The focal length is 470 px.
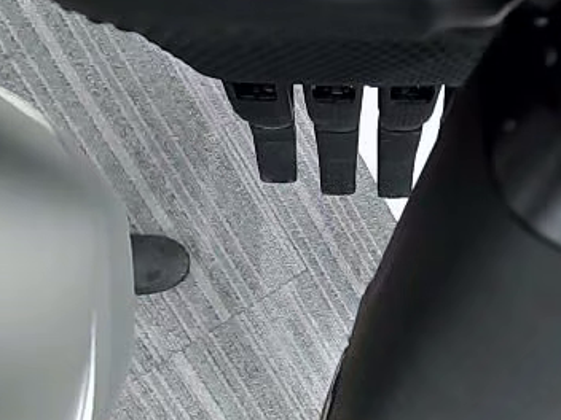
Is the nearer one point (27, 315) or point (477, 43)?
point (477, 43)

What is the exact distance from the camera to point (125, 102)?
1.990 feet

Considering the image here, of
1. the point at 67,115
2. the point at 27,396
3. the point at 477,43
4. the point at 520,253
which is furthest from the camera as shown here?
the point at 67,115

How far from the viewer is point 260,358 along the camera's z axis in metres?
0.601

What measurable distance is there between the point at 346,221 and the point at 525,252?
616mm

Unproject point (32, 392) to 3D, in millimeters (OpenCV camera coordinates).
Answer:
(-65, 49, 139)

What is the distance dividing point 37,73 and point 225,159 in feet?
0.718

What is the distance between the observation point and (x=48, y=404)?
146 millimetres

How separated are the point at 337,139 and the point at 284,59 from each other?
0.071 meters

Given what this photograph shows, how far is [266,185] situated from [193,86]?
0.151m

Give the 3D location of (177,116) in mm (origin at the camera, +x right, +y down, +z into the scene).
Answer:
(-121, -114, 618)

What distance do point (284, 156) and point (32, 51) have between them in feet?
1.771

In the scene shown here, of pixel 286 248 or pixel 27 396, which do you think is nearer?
pixel 27 396

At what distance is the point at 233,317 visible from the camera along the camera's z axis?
60.1 cm

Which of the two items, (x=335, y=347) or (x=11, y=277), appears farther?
(x=335, y=347)

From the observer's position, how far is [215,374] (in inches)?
23.18

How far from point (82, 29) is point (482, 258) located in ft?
2.133

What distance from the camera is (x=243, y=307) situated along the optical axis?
1.985ft

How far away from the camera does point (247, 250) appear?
2.021 ft

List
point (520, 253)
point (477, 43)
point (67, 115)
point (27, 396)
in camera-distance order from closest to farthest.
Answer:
point (520, 253)
point (477, 43)
point (27, 396)
point (67, 115)

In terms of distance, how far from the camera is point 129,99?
0.609 m

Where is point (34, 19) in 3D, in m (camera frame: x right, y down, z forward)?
(-0.269, -0.213, 0.597)

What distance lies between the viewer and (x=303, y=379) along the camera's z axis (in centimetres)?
60.9
